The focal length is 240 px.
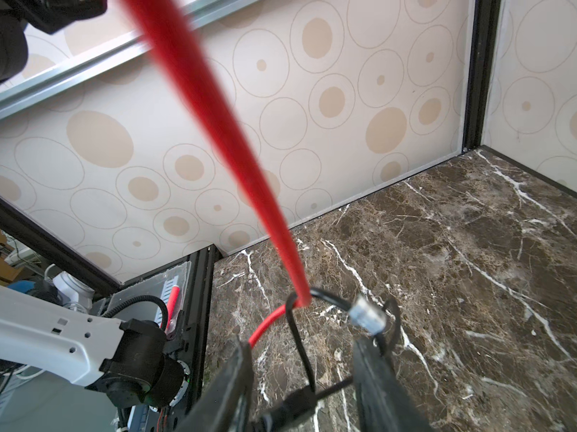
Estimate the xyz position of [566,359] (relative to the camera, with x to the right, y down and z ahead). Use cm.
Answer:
(32.8, 15.8, 26.5)

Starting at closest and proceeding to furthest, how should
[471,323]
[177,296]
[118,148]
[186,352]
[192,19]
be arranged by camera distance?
[471,323], [192,19], [186,352], [118,148], [177,296]

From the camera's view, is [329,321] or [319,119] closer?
[329,321]

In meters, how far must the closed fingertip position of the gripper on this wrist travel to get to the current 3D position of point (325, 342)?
0.33

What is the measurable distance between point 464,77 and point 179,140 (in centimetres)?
64.0

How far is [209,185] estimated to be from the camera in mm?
575

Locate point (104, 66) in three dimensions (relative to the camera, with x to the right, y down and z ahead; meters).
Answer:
(-0.288, -0.221, 0.400)

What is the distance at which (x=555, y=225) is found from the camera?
0.37 m

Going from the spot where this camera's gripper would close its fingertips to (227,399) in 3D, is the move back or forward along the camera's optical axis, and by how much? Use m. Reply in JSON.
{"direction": "back", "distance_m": 0.027}

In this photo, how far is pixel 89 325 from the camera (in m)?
0.32

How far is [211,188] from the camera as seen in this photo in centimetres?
58.1

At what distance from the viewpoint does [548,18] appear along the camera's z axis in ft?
1.20

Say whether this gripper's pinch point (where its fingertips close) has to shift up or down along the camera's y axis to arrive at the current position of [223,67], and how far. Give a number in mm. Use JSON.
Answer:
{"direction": "up", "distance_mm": 303}

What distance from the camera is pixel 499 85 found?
488 millimetres

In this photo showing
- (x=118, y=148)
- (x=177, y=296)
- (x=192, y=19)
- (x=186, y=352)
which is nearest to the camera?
(x=192, y=19)

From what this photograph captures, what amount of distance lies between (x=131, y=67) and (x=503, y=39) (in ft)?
2.28

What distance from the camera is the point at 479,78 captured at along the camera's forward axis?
1.635 feet

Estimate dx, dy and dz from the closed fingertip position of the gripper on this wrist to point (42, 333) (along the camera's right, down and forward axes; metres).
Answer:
(-0.270, 0.070, 0.187)

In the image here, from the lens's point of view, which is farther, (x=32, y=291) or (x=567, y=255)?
(x=32, y=291)

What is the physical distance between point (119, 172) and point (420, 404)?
640 mm

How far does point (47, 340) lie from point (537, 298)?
0.61m

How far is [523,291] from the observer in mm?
325

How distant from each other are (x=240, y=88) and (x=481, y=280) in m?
0.52

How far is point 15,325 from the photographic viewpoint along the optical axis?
0.27 metres

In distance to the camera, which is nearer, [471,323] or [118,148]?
[471,323]

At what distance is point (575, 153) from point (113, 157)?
2.842ft

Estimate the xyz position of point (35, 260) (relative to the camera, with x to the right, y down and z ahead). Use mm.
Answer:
(-678, 112, 702)
